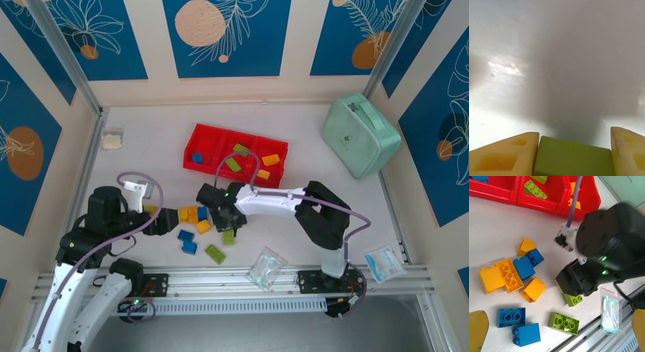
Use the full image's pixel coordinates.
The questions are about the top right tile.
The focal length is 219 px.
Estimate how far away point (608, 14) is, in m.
0.089
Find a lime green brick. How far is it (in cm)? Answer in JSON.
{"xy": [573, 163], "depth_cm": 7.4}
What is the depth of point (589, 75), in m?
0.098
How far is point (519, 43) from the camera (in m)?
0.095
